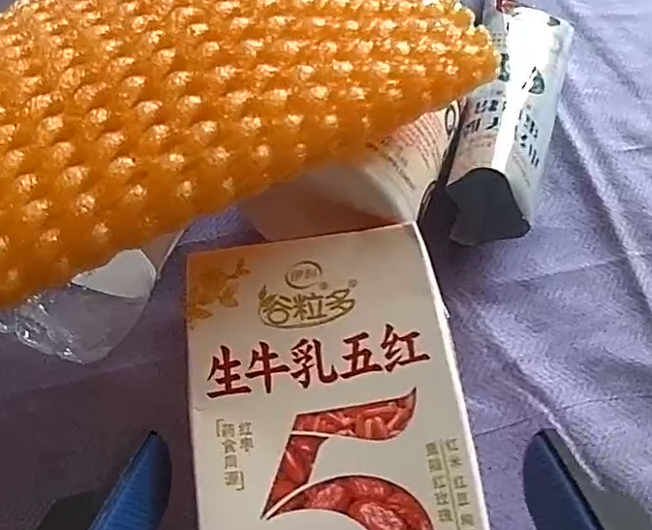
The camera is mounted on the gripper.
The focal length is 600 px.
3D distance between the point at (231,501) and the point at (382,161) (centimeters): 7.7
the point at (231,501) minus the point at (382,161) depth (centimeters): -2.7
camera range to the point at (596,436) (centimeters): 13.7
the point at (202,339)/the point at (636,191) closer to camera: point at (202,339)
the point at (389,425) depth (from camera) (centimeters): 10.7
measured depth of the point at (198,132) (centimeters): 9.6
